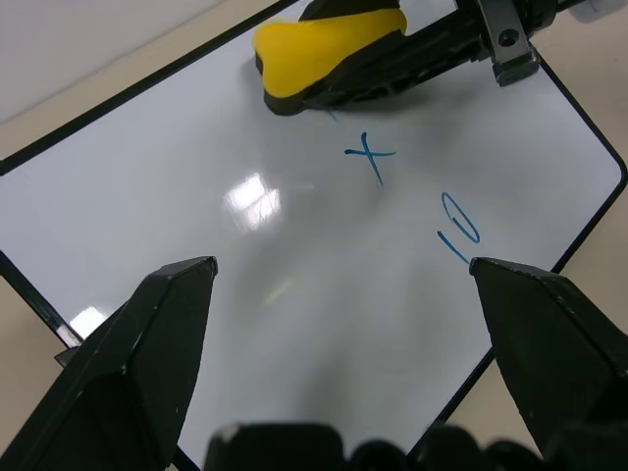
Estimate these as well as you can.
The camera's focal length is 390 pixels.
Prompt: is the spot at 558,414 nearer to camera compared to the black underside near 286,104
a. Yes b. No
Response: a

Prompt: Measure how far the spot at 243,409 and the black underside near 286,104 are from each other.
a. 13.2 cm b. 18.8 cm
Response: a

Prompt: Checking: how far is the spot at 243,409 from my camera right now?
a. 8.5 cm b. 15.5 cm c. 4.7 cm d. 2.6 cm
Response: b

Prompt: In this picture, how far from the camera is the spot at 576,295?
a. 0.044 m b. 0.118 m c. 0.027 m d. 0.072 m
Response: d

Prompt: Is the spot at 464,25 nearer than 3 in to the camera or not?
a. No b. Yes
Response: a

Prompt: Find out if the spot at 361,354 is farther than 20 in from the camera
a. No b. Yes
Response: a

